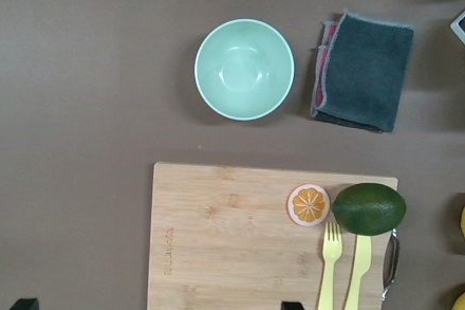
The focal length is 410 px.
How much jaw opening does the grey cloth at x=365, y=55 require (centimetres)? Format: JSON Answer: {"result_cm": 11.4}
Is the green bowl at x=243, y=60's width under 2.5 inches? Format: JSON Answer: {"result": false}
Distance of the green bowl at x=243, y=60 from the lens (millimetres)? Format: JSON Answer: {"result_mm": 528}
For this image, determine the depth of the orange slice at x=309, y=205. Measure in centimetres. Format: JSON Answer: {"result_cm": 54.8}
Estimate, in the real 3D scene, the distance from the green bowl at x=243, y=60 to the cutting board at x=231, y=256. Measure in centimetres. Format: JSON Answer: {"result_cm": 26.3}
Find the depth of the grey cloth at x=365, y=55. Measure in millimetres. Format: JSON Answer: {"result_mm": 525}
